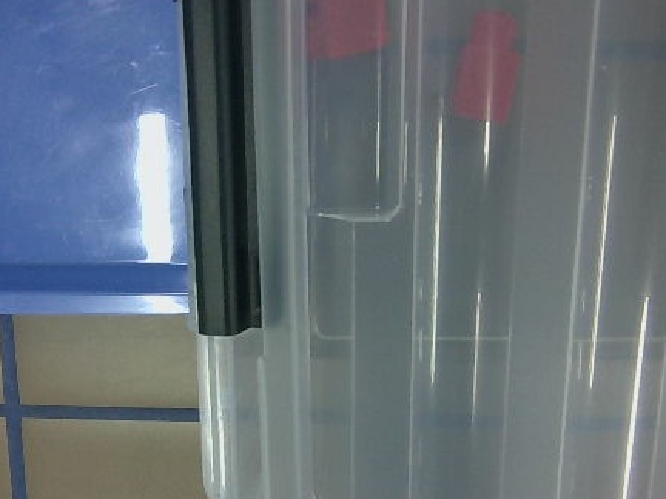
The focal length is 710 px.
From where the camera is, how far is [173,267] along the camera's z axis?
0.44m

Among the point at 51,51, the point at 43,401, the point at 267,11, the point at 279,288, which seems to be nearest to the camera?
the point at 267,11

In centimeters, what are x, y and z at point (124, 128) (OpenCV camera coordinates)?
(-12.3, -7.1, 41.7)

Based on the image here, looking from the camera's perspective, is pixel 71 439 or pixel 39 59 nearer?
pixel 39 59

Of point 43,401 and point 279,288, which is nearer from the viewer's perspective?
point 279,288

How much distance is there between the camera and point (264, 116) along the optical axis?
10.05 inches

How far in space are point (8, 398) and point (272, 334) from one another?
0.883 feet

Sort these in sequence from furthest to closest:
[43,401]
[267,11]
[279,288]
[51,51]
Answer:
1. [43,401]
2. [51,51]
3. [279,288]
4. [267,11]

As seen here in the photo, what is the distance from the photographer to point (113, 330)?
0.45 metres

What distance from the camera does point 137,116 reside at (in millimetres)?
416

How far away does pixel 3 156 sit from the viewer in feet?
1.38

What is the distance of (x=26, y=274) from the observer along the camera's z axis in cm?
42.8

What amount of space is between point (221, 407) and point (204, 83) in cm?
12.5

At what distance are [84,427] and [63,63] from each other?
0.760 ft

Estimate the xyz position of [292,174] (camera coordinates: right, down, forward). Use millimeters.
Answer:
(-15, -27, 263)

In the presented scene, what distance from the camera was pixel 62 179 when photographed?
16.67 inches

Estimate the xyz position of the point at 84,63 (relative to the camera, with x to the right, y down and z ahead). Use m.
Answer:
(-0.143, -0.107, 0.408)

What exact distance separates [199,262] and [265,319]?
34 millimetres

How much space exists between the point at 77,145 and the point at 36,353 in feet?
0.45

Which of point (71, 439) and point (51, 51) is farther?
point (71, 439)

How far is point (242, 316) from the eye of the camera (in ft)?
0.88

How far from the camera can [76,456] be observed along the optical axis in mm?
467

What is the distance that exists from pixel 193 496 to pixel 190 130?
0.31 m
